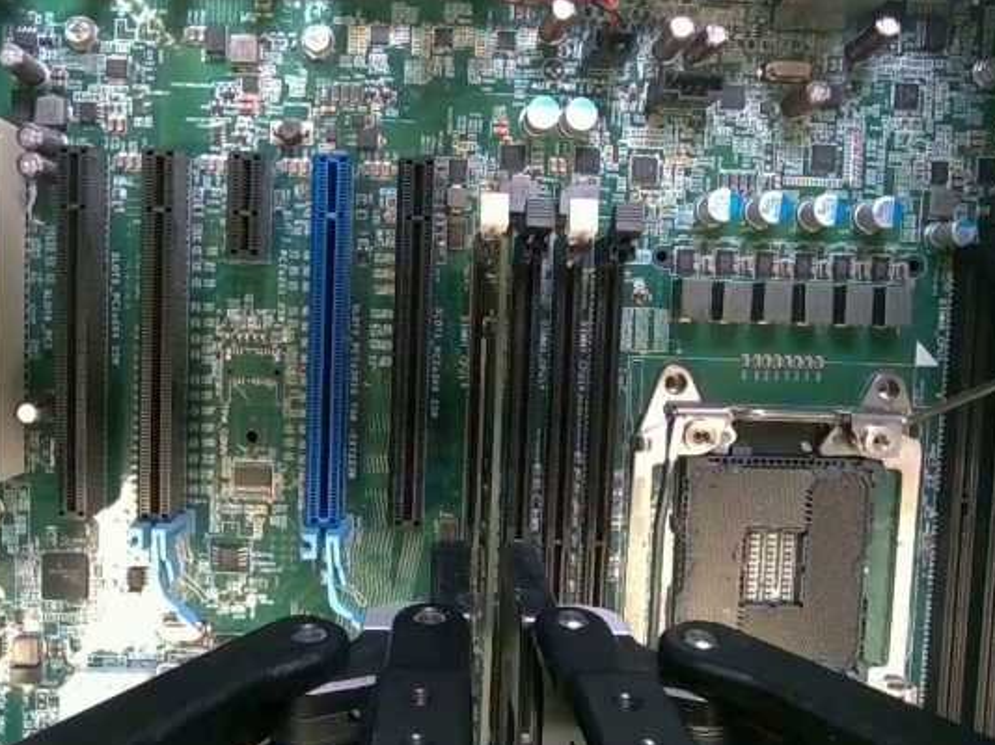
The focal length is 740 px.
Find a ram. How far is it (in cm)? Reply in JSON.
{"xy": [496, 503], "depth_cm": 18.3}
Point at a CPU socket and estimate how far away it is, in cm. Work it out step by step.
Pixel: (768, 557)
Endpoints: (628, 522), (916, 535)
Size in the image = √((916 − 628)² + (535 − 522)²) = 288 px
Physical size ≈ 7.7 cm
Depth = focal length × physical size / size in the image = 740 × 7.7 / 288 = 19.8 cm
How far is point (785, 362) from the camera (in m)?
0.187
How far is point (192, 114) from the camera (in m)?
0.180
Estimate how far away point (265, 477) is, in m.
0.185
